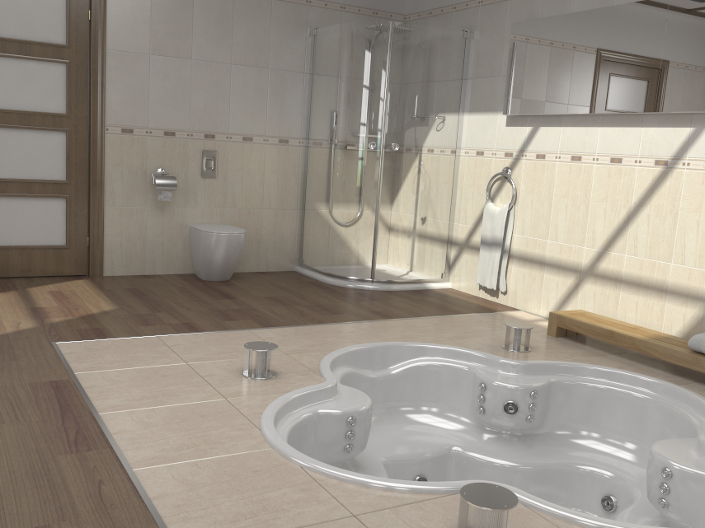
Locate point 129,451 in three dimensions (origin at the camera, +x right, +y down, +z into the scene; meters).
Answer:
(-0.71, 0.60, 2.32)

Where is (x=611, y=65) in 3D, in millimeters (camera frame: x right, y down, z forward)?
(1475, -1133, 4230)

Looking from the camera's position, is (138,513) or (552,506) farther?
(552,506)

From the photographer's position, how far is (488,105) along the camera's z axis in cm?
526

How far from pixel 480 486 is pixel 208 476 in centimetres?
81

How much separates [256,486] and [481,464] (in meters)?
1.64

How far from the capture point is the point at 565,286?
4.66 metres

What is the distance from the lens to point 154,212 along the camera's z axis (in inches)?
209

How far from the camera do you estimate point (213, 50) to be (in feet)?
17.5

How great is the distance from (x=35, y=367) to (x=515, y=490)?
6.73 ft

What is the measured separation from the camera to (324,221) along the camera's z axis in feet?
18.3

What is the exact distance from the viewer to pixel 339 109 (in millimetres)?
5369

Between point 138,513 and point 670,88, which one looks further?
point 670,88

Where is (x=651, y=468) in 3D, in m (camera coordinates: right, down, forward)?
(1.13, 0.77, 2.79)

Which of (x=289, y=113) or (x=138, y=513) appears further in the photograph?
(x=289, y=113)

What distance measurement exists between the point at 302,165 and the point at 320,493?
4005 millimetres

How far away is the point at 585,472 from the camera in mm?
3464

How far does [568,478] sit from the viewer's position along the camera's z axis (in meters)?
3.48

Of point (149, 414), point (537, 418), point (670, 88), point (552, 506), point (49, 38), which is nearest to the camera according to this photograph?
point (552, 506)

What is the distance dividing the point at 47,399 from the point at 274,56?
3589mm

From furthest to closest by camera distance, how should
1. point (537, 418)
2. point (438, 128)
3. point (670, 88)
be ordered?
point (438, 128), point (670, 88), point (537, 418)

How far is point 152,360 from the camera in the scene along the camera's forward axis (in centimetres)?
330

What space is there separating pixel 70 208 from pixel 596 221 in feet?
11.4
